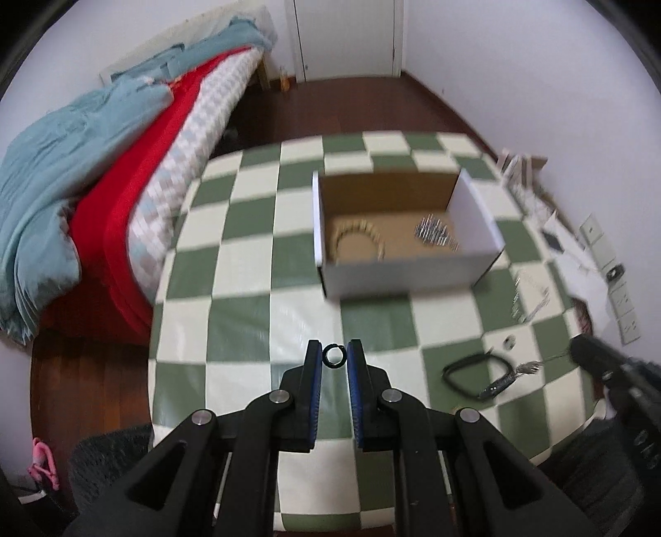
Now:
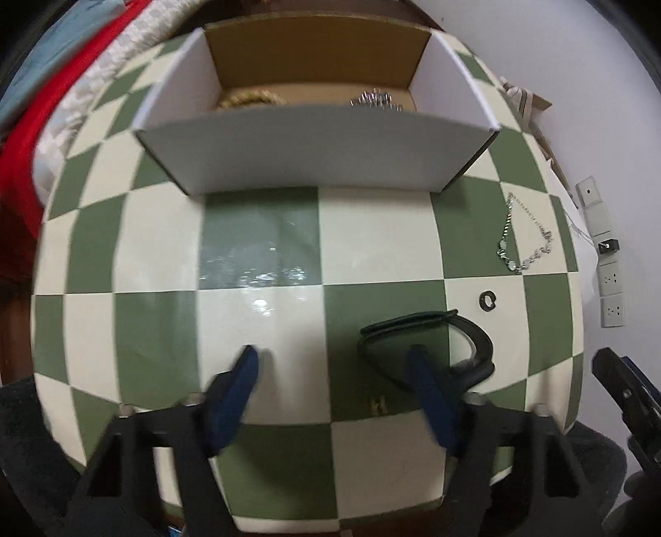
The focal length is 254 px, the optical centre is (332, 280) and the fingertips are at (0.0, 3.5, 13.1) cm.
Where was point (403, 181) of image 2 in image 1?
[454, 282]
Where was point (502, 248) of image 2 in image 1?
[515, 309]
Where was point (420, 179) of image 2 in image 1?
[463, 280]
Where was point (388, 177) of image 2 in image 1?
[447, 282]
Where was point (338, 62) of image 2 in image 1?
[405, 198]
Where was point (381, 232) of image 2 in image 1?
[445, 314]
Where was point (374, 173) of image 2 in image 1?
[440, 281]
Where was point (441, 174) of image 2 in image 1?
[474, 276]
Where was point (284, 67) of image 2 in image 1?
[371, 202]
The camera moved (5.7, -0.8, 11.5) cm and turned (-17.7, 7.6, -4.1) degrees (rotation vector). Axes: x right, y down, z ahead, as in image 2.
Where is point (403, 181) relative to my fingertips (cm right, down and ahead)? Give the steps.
Same point in image 1: (454, 282)
Lens distortion: too large to triangulate
Depth ≈ 14.6 cm
Right of the camera ≈ 4.4 cm
Down from the camera ≈ -6.2 cm
From the fingertips = (right, down, depth) - fingertips = (4.4, -6.2, 14.6) - (0.0, 3.5, 13.1) = (4.4, -9.7, 1.5) cm
Between the fingers? no
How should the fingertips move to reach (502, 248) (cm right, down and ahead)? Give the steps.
Same point in image 1: (515, 309)
Lens distortion: too large to triangulate
Depth ≈ 15.5 cm
Right of the camera ≈ 12.5 cm
Down from the camera ≈ -2.3 cm
From the fingertips = (right, down, depth) - fingertips = (12.5, -2.3, 15.5) - (0.0, 3.5, 13.1) = (12.5, -5.8, 2.4) cm
Between the fingers? no
